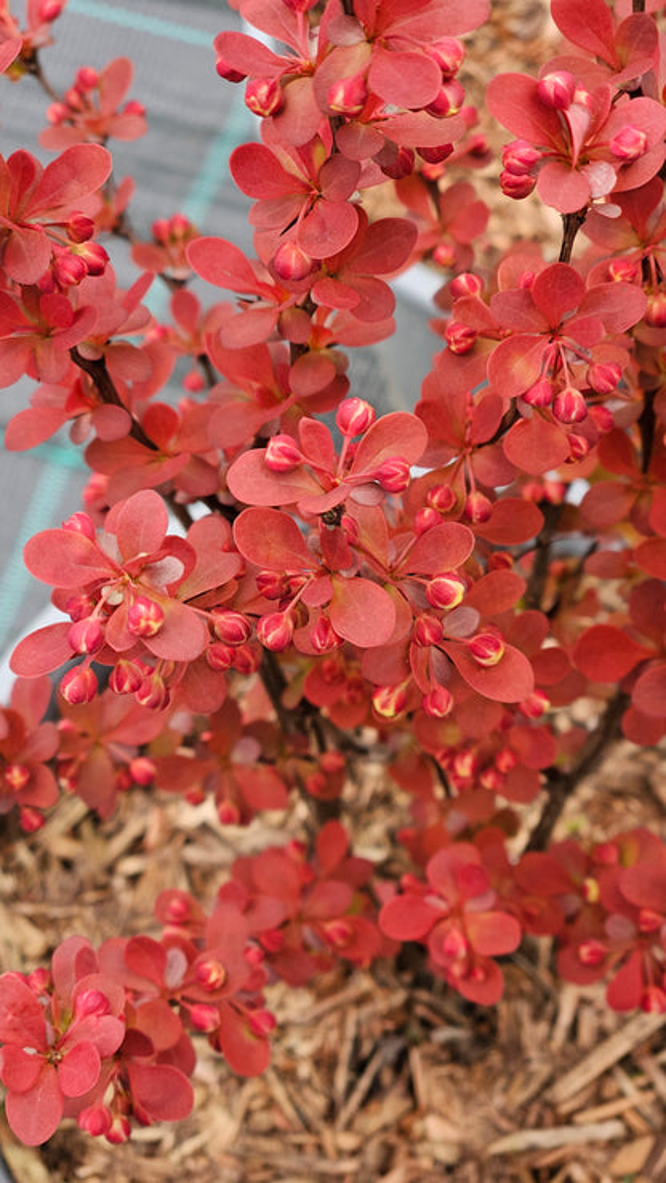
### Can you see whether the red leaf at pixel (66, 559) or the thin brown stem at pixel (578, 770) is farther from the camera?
The thin brown stem, it's more distant.

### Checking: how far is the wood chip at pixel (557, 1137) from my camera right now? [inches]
The depth is 20.7 in.

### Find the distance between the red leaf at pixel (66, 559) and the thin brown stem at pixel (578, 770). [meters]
0.206 m

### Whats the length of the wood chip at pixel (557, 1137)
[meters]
close to 0.044 m

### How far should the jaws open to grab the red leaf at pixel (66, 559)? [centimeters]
Best guess: 1.2 cm.

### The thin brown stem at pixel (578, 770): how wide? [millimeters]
My estimate is 5 mm.

